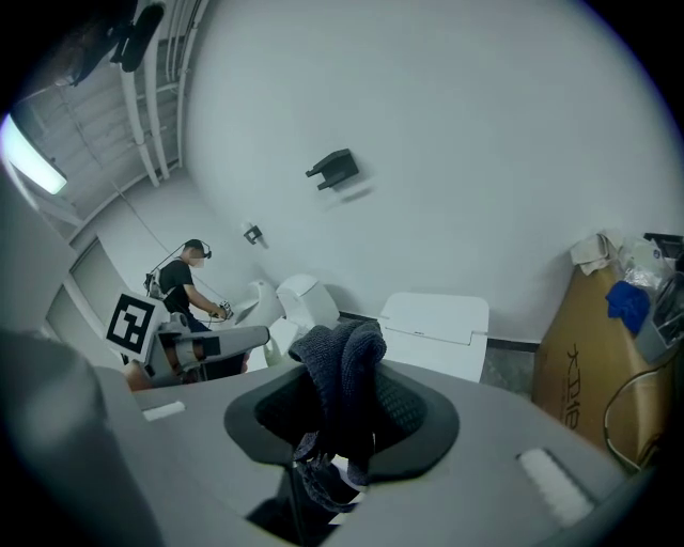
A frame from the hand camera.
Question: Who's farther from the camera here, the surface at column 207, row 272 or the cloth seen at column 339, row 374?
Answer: the surface at column 207, row 272

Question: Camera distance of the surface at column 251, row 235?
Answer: roughly 136.0 cm

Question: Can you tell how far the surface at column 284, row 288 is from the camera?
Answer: roughly 102.8 cm

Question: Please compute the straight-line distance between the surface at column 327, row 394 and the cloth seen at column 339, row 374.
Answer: roughly 1.3 cm

